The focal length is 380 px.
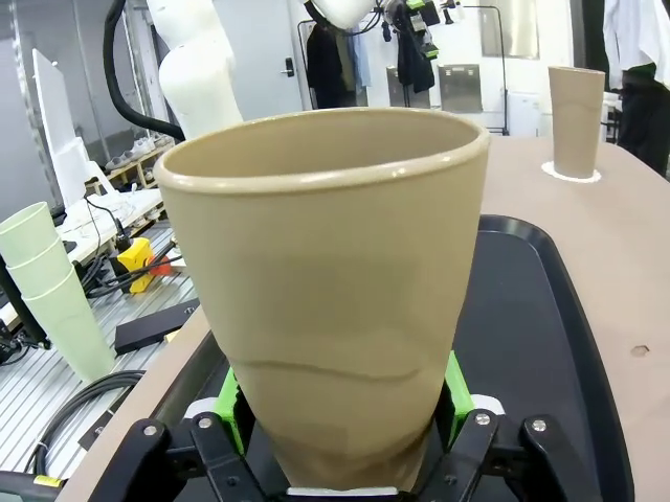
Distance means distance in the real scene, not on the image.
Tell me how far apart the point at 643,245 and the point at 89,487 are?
51.0 centimetres

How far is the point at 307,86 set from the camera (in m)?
3.538

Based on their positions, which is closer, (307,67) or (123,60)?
(123,60)

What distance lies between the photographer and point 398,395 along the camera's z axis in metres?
0.091

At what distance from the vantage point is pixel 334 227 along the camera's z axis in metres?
0.060

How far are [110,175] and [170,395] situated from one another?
2695 millimetres

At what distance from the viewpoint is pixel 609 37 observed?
1.499 meters

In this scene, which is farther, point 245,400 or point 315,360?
point 245,400

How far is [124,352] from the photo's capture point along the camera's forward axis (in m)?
0.495

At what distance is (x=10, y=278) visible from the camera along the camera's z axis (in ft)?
1.177

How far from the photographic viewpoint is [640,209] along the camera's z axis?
36.6 centimetres

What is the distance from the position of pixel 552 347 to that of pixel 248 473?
0.707 feet

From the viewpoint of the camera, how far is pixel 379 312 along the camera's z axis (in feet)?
0.238

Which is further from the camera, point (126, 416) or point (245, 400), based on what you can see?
point (126, 416)

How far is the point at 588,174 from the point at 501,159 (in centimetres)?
15.0

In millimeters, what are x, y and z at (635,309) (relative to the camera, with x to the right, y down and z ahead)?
(235, 38, 232)

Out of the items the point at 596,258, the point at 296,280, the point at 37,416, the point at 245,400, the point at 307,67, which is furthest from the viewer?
the point at 307,67

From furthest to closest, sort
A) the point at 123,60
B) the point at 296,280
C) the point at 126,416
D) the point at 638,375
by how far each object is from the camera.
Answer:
the point at 123,60
the point at 126,416
the point at 638,375
the point at 296,280

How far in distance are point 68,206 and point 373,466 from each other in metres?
0.827

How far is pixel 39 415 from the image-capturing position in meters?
0.389

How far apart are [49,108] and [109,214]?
32.6cm

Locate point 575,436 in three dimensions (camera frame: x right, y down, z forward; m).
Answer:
(0.128, 0.095, 0.160)

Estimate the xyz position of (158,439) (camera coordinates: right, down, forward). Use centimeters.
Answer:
(-4.8, 4.9, 8.7)
